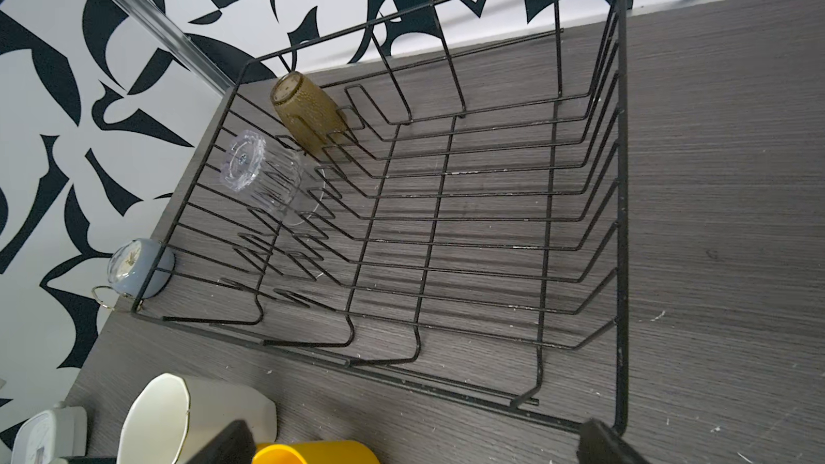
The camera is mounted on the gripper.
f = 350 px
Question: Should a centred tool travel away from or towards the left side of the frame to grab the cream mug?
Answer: towards

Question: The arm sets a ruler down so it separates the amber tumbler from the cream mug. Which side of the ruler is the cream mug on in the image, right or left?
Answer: left

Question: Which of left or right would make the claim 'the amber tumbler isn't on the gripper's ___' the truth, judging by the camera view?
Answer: right

